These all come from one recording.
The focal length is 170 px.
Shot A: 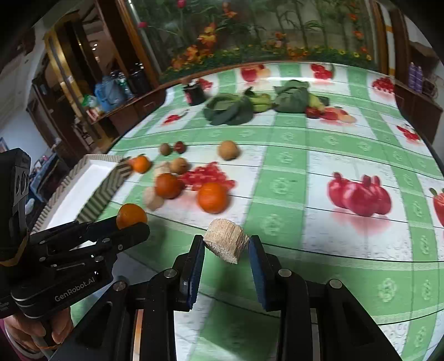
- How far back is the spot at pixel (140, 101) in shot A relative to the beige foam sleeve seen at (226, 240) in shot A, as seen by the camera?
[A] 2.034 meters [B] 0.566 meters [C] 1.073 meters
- [C] 1.073 meters
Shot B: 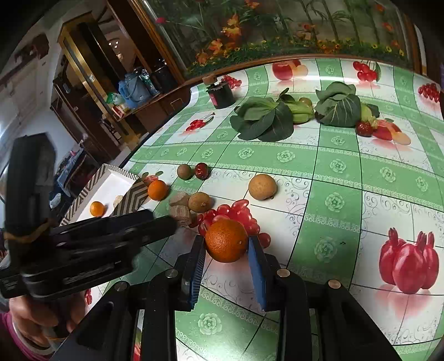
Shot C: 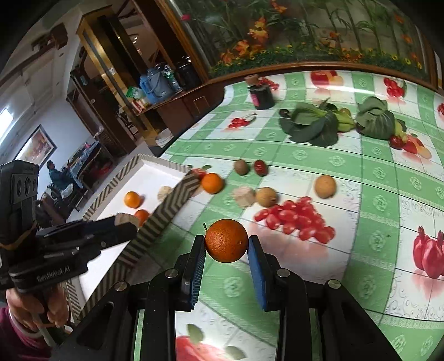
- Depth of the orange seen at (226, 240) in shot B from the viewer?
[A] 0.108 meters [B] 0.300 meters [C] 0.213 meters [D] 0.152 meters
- [A] 0.108 meters
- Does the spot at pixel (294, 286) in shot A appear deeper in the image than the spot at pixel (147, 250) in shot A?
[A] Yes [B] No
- [B] No
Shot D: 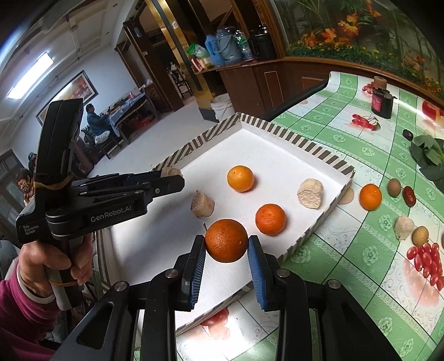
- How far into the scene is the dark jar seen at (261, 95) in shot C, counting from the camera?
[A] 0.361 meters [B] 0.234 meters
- [A] 0.361 meters
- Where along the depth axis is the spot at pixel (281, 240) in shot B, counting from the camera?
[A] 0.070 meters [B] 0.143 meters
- [B] 0.143 meters
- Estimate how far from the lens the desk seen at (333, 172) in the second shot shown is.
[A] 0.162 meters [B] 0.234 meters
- [A] 0.162 meters
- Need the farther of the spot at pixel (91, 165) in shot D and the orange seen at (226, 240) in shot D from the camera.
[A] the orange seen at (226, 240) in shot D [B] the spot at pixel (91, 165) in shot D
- [B] the spot at pixel (91, 165) in shot D
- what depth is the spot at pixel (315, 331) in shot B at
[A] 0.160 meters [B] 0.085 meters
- [B] 0.085 meters
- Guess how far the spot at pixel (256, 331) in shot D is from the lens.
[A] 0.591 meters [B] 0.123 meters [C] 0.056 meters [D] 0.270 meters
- [B] 0.123 meters
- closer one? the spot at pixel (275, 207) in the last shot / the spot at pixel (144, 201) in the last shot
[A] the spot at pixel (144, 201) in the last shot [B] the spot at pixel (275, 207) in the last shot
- [A] the spot at pixel (144, 201) in the last shot
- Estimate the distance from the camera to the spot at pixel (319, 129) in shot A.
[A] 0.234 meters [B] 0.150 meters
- [A] 0.234 meters
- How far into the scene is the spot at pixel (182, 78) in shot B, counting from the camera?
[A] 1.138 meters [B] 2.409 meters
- [A] 1.138 meters
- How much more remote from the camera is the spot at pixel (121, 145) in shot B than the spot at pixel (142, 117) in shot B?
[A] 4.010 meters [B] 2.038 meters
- [B] 2.038 meters
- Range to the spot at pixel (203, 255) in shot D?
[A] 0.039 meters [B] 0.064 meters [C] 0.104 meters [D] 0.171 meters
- [C] 0.104 meters
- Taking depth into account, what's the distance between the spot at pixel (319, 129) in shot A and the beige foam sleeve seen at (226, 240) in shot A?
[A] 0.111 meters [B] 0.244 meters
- [B] 0.244 meters
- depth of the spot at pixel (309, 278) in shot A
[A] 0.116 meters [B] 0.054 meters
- [A] 0.116 meters
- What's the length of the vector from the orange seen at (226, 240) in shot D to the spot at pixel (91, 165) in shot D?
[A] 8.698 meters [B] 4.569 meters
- [B] 4.569 meters
